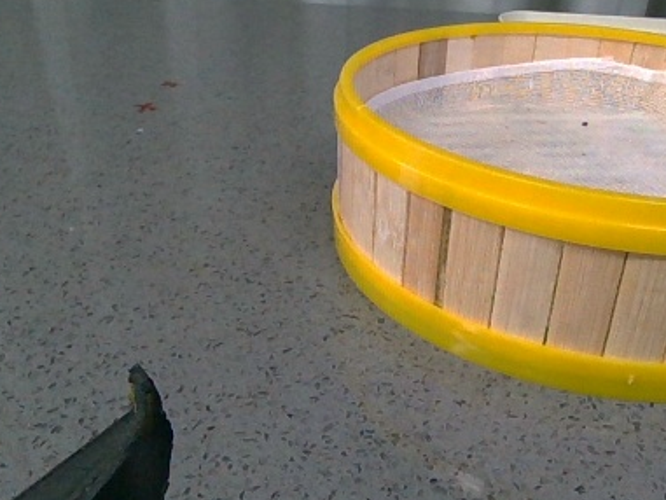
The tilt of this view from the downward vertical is 61 degrees.
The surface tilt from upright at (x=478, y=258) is 2 degrees.
